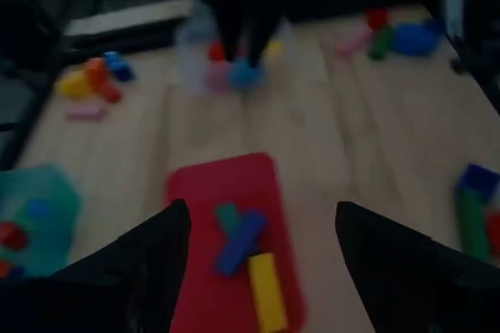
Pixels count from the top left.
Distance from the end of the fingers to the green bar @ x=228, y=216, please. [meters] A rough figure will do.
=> 0.26
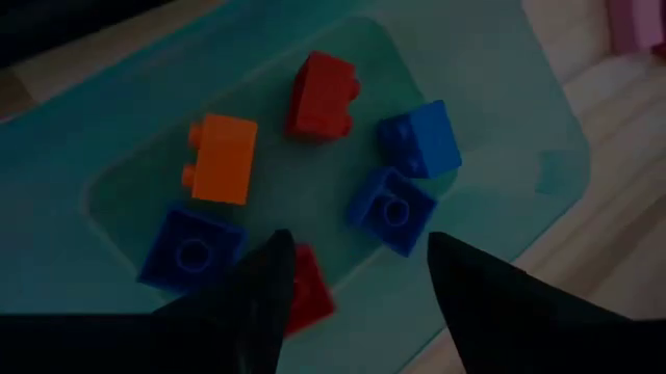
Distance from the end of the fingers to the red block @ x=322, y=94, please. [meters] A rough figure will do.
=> 0.06
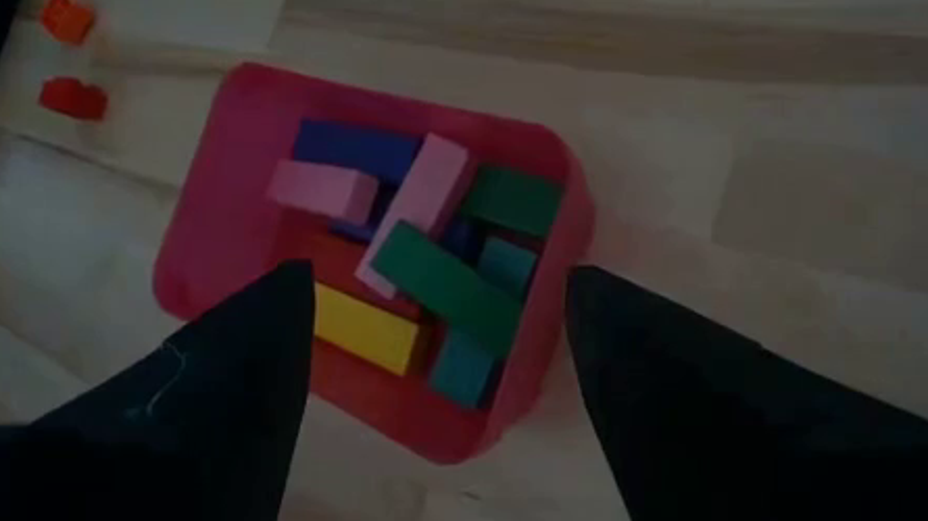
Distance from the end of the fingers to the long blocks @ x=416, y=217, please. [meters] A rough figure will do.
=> 0.19
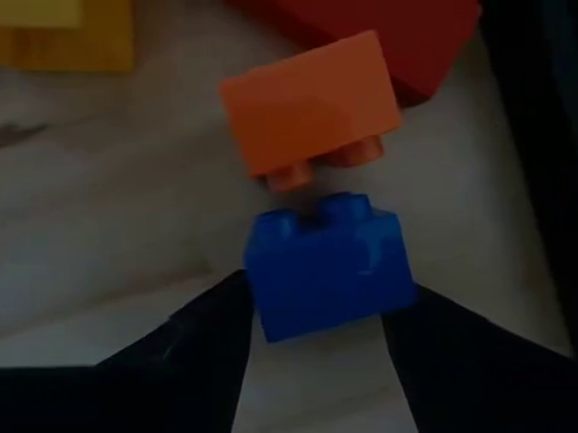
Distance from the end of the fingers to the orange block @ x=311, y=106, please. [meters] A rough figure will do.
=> 0.05
